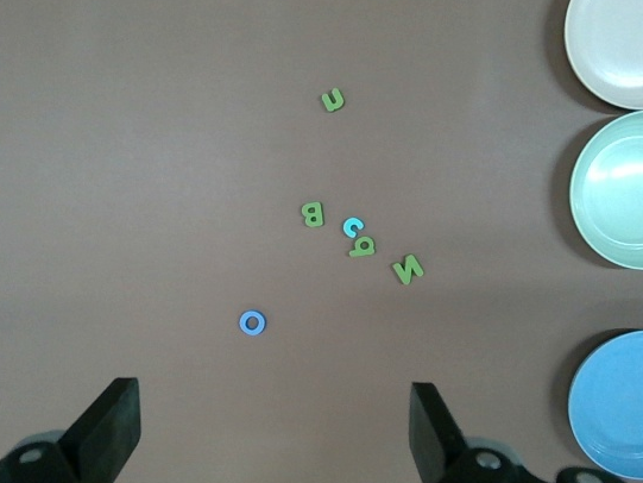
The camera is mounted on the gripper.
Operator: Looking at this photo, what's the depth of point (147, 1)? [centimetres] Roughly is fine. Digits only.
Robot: 57
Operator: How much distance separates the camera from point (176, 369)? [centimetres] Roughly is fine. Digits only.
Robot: 62
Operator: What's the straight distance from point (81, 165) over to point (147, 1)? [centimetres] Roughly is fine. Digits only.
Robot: 23
